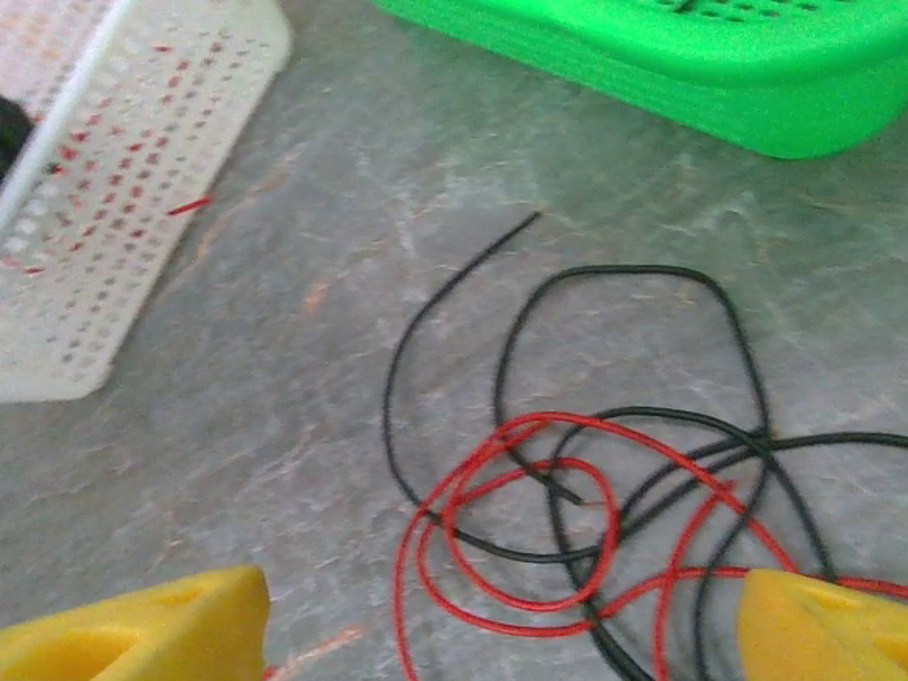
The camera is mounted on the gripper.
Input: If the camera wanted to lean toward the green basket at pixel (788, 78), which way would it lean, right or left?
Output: right
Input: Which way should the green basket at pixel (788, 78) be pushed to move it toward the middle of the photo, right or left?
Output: left
